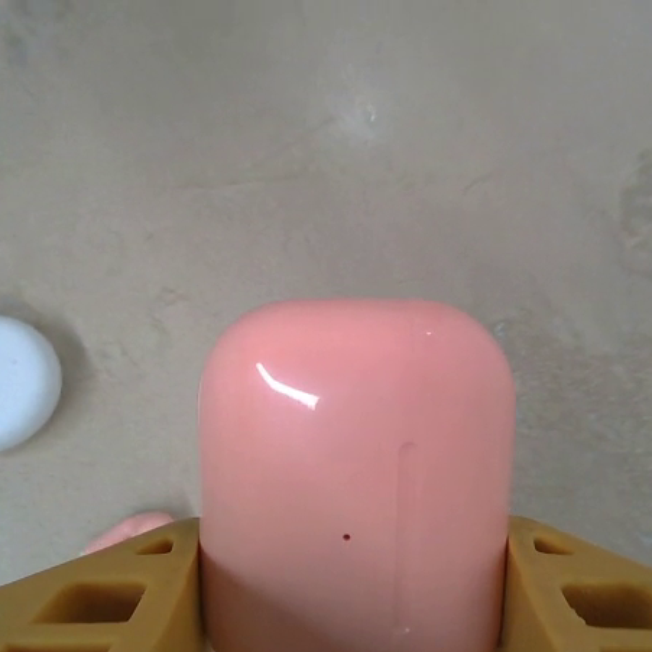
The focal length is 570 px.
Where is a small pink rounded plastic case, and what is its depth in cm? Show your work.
Position in the image: (359, 418)
Endpoints: (203, 497), (508, 497)
Span in pixels = 508 - 203 = 305 px
Physical span ≈ 4.2 cm
Distance = focal length * physical span / span in pixels = 570 * 4.2 / 305 = 7.8 cm
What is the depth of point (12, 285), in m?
0.22
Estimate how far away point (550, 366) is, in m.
0.25
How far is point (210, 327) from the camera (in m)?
0.23
